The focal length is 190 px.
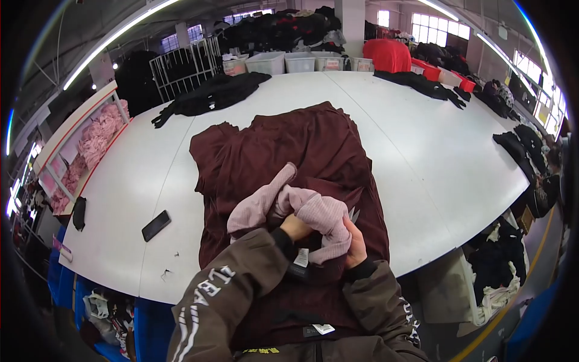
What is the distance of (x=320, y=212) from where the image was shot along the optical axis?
0.333m

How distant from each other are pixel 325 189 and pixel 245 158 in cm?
29.9

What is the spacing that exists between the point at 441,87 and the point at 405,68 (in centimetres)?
286.9

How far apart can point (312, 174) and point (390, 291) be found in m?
0.397

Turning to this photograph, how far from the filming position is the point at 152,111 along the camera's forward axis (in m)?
1.672

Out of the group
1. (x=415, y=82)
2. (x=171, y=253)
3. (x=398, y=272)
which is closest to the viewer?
(x=398, y=272)

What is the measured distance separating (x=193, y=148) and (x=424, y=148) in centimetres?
125.2

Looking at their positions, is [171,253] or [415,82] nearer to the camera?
[171,253]

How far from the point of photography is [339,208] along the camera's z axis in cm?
34.9

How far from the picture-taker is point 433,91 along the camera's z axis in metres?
1.413

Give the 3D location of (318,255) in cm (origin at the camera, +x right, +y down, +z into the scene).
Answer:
(5.3, 15.0, 34.7)

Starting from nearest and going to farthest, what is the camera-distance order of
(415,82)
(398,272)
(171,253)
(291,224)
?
(291,224) → (398,272) → (171,253) → (415,82)

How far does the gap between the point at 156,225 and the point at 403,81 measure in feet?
7.559

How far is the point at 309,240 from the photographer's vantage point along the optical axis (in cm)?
46.0

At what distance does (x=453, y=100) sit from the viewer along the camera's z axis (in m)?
1.532

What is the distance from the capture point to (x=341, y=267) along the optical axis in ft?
1.020

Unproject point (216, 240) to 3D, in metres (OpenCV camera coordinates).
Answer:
(-0.207, 0.163, 0.461)

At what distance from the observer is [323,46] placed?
13.856 ft

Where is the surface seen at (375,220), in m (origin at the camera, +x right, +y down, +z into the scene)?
(0.237, 0.112, 0.478)

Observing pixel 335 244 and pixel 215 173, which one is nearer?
pixel 335 244

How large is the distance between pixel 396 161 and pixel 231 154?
2.383 ft

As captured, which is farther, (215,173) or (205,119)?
(205,119)

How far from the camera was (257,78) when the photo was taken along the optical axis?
160.5 centimetres
